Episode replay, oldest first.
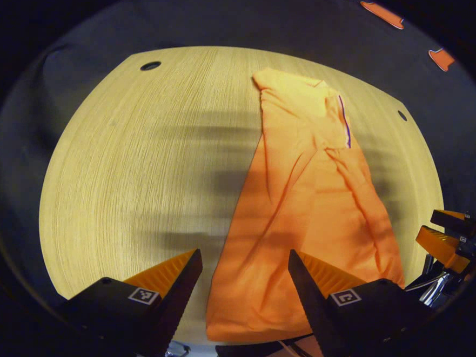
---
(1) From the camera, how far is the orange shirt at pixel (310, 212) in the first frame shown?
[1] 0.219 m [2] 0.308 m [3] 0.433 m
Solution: [1] 0.219 m
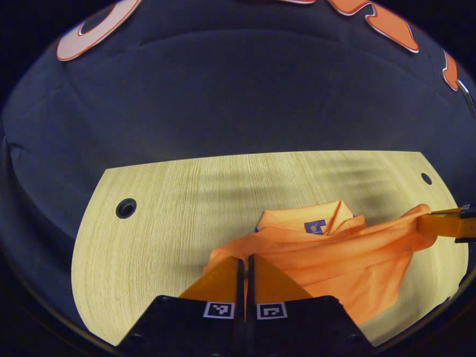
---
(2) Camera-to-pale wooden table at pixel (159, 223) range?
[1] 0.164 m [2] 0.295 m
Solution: [2] 0.295 m
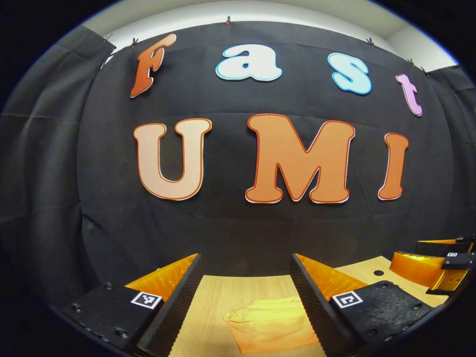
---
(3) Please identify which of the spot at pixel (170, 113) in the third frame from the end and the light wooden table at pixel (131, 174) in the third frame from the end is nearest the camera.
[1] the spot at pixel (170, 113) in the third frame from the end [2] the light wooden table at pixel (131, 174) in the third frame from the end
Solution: [2] the light wooden table at pixel (131, 174) in the third frame from the end
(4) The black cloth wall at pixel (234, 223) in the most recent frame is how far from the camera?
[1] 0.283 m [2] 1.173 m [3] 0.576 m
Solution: [3] 0.576 m
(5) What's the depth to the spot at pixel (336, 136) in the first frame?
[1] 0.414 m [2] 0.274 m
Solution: [2] 0.274 m
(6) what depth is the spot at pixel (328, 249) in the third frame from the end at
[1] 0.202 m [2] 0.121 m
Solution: [1] 0.202 m
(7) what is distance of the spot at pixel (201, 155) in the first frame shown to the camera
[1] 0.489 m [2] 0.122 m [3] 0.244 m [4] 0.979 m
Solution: [3] 0.244 m
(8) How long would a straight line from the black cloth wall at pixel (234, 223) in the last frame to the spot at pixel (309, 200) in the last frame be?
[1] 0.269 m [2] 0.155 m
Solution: [1] 0.269 m
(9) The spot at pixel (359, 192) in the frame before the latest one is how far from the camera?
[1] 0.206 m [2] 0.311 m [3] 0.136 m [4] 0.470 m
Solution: [2] 0.311 m
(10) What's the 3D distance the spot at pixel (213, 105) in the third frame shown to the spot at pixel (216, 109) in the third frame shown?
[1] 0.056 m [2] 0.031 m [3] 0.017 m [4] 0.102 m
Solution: [3] 0.017 m
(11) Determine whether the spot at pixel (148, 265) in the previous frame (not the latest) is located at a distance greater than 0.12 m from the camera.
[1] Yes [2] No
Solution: [1] Yes
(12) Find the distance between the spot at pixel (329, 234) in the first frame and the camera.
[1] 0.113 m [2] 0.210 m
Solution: [2] 0.210 m
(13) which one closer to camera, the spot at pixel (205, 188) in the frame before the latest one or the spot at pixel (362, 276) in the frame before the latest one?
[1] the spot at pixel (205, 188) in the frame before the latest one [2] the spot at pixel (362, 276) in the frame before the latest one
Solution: [2] the spot at pixel (362, 276) in the frame before the latest one
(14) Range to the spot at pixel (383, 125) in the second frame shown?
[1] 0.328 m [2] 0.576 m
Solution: [1] 0.328 m
